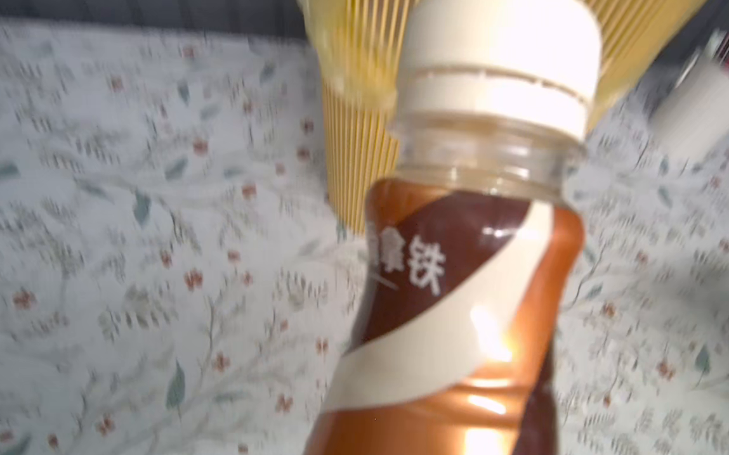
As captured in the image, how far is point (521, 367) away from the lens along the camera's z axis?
0.206 ft

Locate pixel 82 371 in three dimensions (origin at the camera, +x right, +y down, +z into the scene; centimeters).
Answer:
(-21.7, 10.7, 34.9)

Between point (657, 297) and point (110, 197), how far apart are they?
0.574 m

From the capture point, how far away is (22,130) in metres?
0.471

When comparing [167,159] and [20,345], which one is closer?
[20,345]

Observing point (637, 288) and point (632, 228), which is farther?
point (632, 228)

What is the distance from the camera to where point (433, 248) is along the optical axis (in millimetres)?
65

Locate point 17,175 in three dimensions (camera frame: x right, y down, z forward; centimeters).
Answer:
(-32.2, -4.2, 44.2)

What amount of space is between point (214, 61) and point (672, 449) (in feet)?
2.074

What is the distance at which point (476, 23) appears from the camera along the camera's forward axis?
2.68 inches

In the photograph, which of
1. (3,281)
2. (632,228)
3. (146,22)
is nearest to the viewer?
(3,281)

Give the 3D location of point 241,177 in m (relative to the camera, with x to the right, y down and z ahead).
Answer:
(-0.125, -0.046, 0.469)

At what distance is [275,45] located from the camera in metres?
0.590

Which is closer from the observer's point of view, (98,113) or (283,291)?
(283,291)

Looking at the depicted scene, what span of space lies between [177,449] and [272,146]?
0.298 metres

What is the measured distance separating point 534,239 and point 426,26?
0.124 ft

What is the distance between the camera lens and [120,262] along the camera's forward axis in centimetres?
40.3

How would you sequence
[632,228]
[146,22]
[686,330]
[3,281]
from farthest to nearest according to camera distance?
[146,22], [632,228], [686,330], [3,281]

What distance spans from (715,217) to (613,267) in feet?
0.630

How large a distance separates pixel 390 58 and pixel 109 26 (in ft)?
1.598

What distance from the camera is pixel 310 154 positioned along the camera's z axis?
497mm

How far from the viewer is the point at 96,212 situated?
42.8 centimetres

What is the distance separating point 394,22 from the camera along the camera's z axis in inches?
9.58
